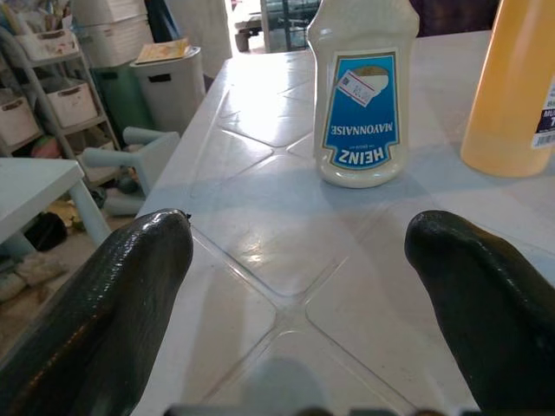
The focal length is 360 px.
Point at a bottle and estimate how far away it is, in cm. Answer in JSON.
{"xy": [361, 39], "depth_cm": 18.1}
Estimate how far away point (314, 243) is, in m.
0.188
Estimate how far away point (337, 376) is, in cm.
12.7
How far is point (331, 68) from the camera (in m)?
0.189
